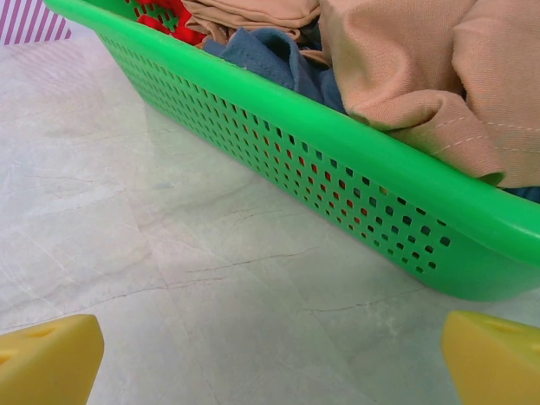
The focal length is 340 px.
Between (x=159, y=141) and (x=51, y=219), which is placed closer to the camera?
(x=51, y=219)

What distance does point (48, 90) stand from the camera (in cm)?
32.1

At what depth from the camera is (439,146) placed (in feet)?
0.306

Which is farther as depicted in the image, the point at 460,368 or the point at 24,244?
the point at 24,244

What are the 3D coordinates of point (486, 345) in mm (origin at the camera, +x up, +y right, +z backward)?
(-32, 49, -76)

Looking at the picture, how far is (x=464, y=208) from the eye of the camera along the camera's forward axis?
0.290 feet

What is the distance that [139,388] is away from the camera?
5.85 inches

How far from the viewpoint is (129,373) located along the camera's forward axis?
15.3 centimetres

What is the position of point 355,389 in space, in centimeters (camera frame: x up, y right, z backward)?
(-7.8, 3.6, -14.2)

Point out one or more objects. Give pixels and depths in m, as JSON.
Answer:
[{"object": "green perforated basket", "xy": [252, 123], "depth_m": 0.160}]

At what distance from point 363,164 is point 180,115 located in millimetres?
171

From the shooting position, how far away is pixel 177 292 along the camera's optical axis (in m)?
0.177

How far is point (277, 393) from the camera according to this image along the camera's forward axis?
143 millimetres

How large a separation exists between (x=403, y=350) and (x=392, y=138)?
10.1 centimetres

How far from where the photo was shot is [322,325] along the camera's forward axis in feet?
0.526

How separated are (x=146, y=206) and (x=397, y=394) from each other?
0.170m

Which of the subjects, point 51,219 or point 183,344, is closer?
point 183,344

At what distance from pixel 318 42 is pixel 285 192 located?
0.093 meters
